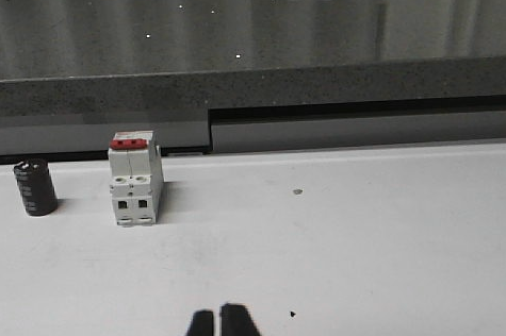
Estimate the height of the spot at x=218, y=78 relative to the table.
9.0 cm

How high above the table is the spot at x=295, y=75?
8.9 cm

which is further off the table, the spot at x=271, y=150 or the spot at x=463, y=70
the spot at x=463, y=70

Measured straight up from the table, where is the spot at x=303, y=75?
8.9 cm

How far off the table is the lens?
25.3 cm

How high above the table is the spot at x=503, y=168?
0.0 cm

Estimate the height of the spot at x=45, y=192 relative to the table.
2.1 cm

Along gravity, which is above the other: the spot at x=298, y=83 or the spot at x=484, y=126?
the spot at x=298, y=83

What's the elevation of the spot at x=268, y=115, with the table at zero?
3.6 cm

